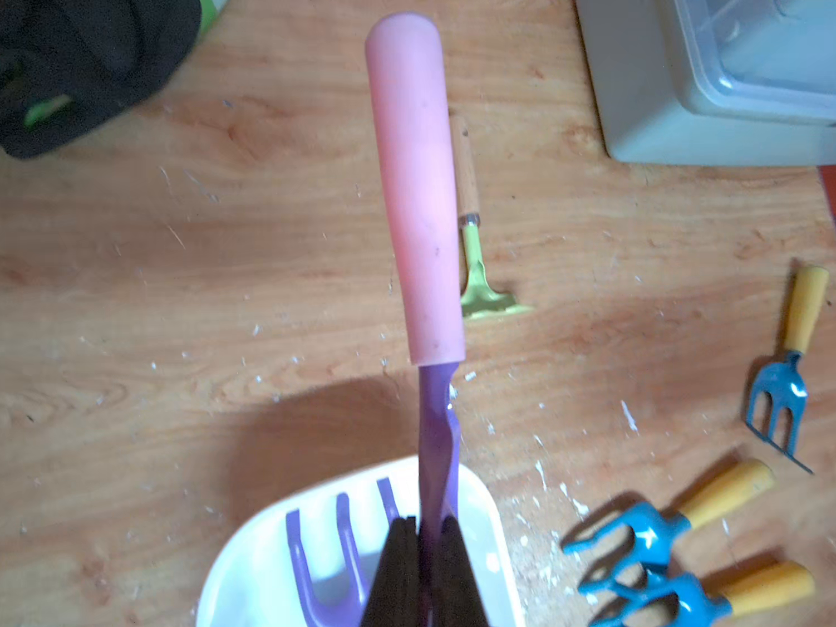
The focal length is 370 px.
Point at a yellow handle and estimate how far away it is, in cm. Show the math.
Position in the image: (810, 286)
Edge pixels: (794, 350), (815, 266)
Size in the image = sqrt((815 - 794)^2 + (350 - 266)^2) = 87 px
Physical size ≈ 9.9 cm
Distance from the camera = focal length * physical size / size in the image = 370 * 9.9 / 87 = 42.1 cm
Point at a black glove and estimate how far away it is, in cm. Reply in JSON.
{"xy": [82, 57], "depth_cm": 24.3}
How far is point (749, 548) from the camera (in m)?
0.360
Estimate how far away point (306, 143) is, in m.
0.295
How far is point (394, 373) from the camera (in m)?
0.287
